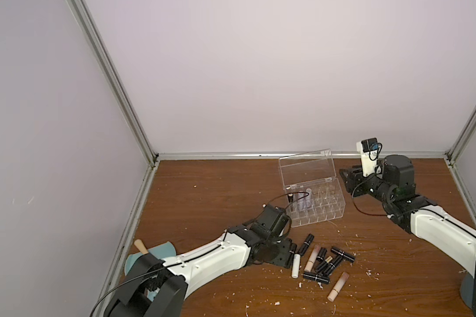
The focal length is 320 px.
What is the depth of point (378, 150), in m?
0.77
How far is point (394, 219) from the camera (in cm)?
68.5
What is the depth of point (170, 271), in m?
0.49
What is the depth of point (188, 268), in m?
0.51
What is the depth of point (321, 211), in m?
1.07
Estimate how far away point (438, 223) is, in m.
0.59
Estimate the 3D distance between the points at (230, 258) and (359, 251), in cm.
51.3
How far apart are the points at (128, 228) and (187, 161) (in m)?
0.33
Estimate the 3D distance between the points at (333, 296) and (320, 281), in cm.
5.5
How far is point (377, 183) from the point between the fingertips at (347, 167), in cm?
14.6
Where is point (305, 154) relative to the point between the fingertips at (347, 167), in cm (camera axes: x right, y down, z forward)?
-10.8, -4.8, 13.7
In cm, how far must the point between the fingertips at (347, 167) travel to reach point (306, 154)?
18.3
